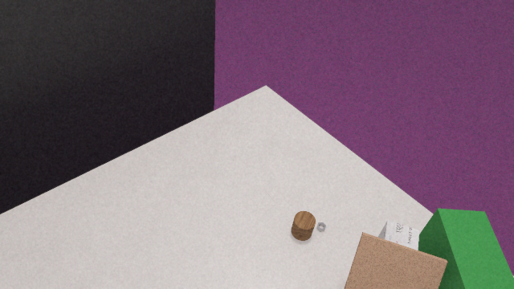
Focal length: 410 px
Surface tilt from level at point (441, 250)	90 degrees
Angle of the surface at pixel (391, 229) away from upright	89 degrees
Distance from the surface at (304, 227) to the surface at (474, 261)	219 mm
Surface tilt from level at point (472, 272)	0 degrees
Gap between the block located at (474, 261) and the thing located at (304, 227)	142 mm
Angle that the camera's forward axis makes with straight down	44 degrees
